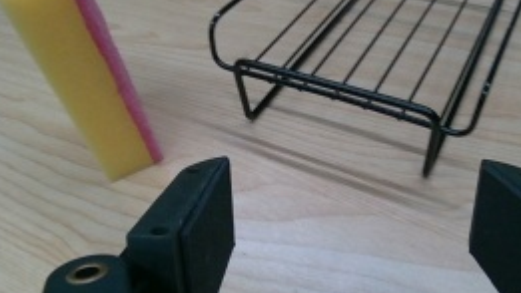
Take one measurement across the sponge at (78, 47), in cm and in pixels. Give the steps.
Real span: about 3.0 cm
Edges: (39, 65), (108, 34)
Span in the image = sqrt((108 - 39)^2 + (65 - 34)^2) = 76 px
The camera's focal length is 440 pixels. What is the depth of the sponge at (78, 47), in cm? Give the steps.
Depth = focal length * real span / span in the image = 440 * 3.0 / 76 = 17.4 cm
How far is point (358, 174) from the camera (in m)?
0.227
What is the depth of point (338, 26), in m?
0.320
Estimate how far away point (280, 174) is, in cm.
23.0
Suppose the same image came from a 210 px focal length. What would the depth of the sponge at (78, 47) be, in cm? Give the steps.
Depth = focal length * real span / span in the image = 210 * 3.0 / 76 = 8.3 cm
